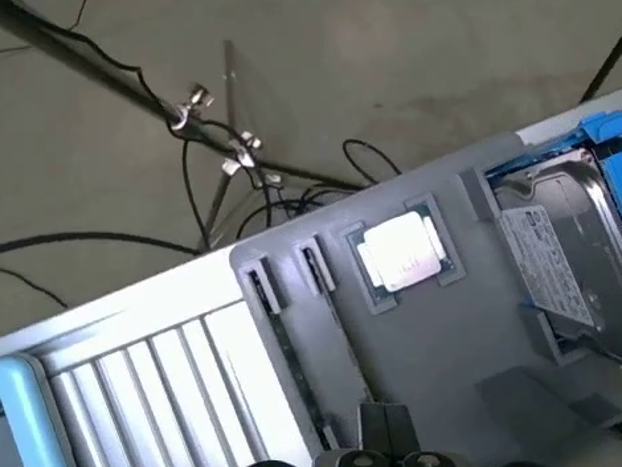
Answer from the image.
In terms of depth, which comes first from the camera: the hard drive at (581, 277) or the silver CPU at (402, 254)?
hard drive
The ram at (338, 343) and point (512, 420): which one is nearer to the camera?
point (512, 420)
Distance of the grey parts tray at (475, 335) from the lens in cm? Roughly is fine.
33
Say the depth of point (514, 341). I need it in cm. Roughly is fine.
33
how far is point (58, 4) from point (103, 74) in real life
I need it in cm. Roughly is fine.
106
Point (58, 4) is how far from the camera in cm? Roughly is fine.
124
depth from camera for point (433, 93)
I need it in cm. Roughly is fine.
117
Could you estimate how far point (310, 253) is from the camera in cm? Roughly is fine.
31
